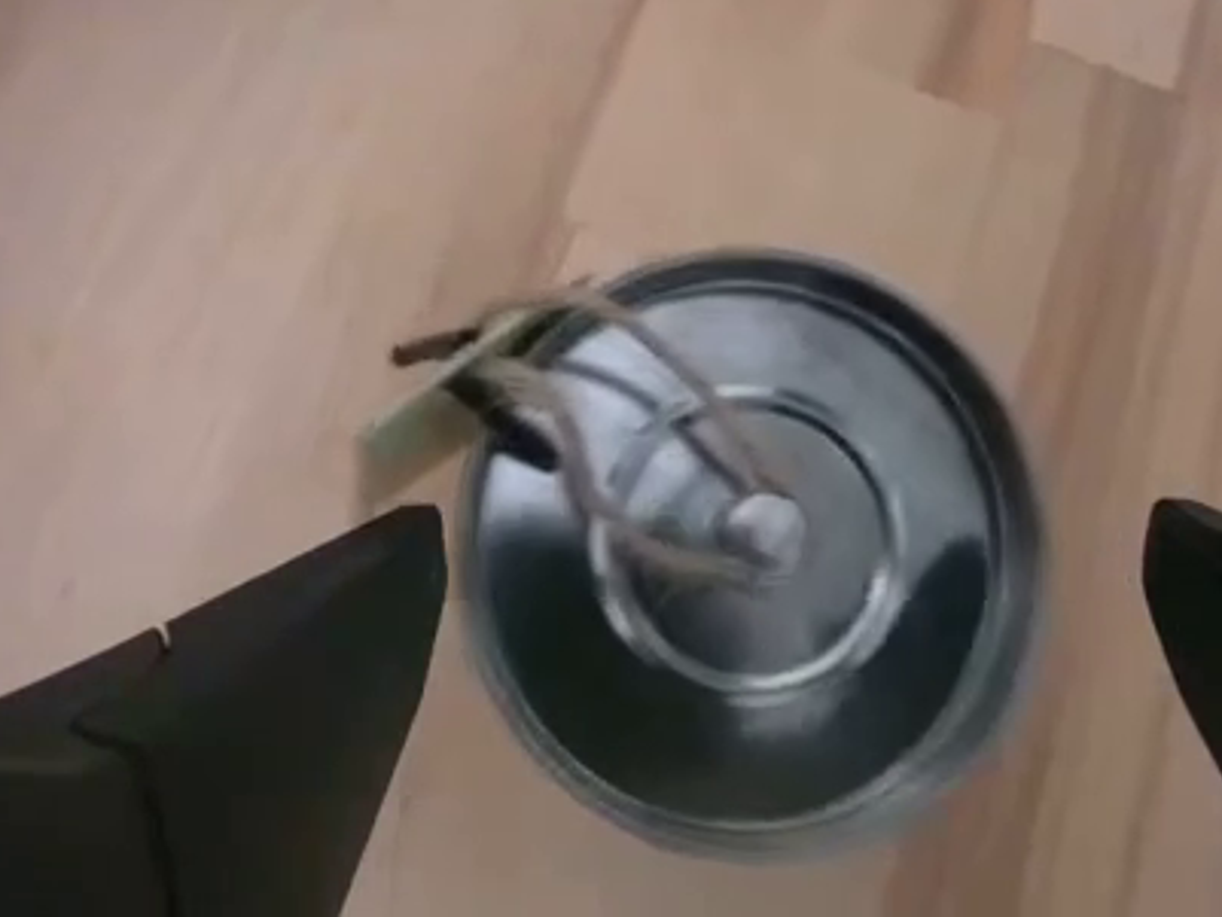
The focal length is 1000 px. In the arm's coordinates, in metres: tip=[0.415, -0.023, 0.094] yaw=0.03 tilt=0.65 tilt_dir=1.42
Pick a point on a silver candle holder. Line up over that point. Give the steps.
Silver candle holder: pixel (732, 537)
Spot straight below the gripper: (772, 560)
Error right in the image ≈ -0.005 m
Error up in the image ≈ 0.003 m
Image right, in the arm's axes = (cos(yaw), sin(yaw)) = (cos(0.03), sin(0.03)) = (1.000, 0.030)
Image up, in the arm's axes = (-sin(yaw), cos(yaw)) = (-0.030, 1.000)
Move = error right * image right + error up * image up = -0.005 * (1.000, 0.030) + 0.003 * (-0.030, 1.000) = (-0.005, 0.003) m
New position = tip + move = (0.415, -0.023) + (-0.005, 0.003) = (0.410, -0.020) m
Length of the move = sqrt((-0.005)^2 + 0.003^2) = 0.006 m
Lined up to begin with (within 0.02 m)? 0.006 < 0.02, so yes
